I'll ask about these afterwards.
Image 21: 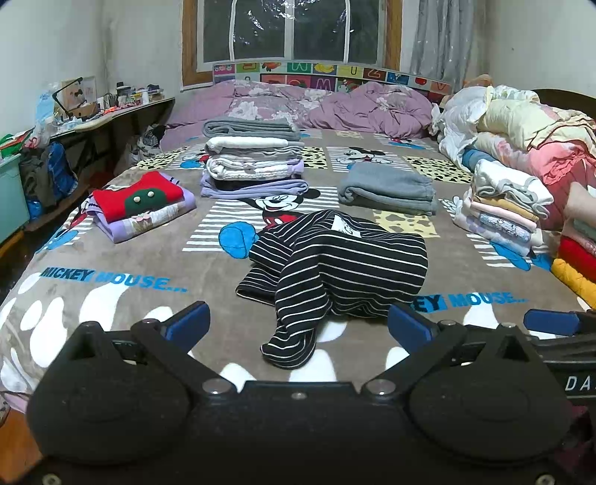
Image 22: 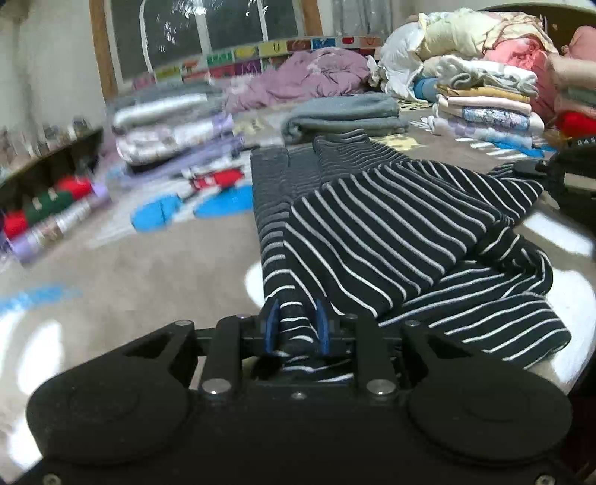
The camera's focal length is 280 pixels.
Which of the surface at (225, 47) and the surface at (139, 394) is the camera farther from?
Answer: The surface at (225, 47).
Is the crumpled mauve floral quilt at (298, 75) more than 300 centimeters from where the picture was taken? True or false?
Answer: False.
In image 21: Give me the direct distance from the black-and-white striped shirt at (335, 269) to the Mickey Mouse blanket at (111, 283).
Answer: 36.4 centimeters.
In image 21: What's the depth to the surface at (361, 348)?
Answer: 32.7 centimeters.
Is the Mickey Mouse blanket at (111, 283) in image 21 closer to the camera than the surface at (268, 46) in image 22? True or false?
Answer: True.
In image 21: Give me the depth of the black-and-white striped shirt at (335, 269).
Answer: 31.8 centimeters.
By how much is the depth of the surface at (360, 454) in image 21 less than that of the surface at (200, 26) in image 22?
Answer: 123.7 centimeters.
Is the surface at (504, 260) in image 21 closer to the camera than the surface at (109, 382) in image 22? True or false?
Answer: False.
